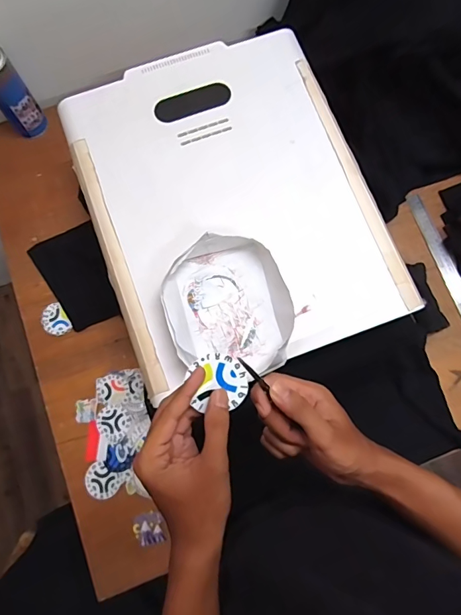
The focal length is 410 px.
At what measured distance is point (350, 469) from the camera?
1.197 ft

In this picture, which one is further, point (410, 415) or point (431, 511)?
point (410, 415)

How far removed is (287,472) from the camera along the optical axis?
59.4cm

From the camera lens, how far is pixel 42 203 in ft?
2.641

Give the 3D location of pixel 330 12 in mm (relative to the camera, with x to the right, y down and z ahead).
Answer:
(151, -444, 619)

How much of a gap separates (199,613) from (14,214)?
2.442ft

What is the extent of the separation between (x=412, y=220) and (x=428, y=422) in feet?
1.201

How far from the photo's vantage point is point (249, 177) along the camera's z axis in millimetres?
626

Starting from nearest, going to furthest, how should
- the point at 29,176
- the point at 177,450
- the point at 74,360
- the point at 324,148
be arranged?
the point at 177,450 < the point at 324,148 < the point at 74,360 < the point at 29,176

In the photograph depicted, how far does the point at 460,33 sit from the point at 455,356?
0.497 meters

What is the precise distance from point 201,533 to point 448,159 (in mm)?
713

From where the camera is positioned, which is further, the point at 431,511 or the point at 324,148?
the point at 324,148

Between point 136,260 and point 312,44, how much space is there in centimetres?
45.2

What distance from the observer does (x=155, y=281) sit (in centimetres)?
58.0

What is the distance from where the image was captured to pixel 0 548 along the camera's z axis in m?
1.391

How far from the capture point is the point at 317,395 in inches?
15.11

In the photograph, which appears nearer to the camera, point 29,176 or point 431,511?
point 431,511

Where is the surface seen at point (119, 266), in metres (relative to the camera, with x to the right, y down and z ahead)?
(-0.159, -0.058, 0.587)

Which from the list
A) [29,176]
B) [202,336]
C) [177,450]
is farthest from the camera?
[29,176]

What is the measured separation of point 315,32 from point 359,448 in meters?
0.628

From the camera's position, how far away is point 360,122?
2.310 ft

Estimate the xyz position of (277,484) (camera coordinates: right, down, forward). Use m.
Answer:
(0.068, 0.255, 0.591)

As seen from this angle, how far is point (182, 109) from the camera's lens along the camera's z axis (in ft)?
2.100
